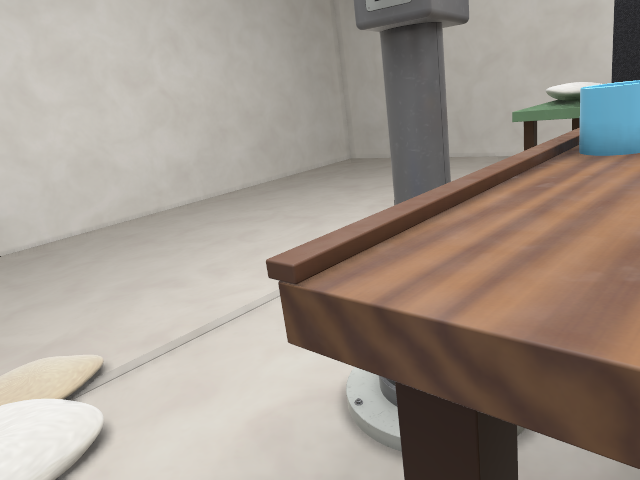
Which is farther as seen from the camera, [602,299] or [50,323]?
[50,323]

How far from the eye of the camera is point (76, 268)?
131.00 inches

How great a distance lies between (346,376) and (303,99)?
199.16 inches

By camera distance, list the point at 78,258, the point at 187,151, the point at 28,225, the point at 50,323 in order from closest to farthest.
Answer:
the point at 50,323 → the point at 78,258 → the point at 28,225 → the point at 187,151

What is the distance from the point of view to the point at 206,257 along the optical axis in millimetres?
3181

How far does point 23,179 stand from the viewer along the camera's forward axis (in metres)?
4.014

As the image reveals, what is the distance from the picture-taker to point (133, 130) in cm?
463.7

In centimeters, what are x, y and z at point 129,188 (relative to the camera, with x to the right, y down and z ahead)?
(-180.6, -48.8, 466.6)

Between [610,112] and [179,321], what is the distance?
6.534 feet

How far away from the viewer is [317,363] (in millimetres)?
1743

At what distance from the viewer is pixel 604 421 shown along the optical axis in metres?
0.216

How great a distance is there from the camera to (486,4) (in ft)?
16.770

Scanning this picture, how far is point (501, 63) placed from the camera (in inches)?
203.99

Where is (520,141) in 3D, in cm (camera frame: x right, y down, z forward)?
(215.2, -105.7, 528.2)

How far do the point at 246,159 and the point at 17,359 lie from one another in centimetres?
384.3

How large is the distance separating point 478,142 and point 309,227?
2.951 metres

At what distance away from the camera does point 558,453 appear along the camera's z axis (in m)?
1.196

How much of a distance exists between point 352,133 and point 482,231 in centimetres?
658.2

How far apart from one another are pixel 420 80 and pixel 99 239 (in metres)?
3.599

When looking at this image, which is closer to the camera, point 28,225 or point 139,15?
point 28,225

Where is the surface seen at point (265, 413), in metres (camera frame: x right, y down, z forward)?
(-0.166, 0.529, 1.502)

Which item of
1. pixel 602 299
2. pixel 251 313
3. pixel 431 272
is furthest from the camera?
pixel 251 313

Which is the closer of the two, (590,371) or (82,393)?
(590,371)
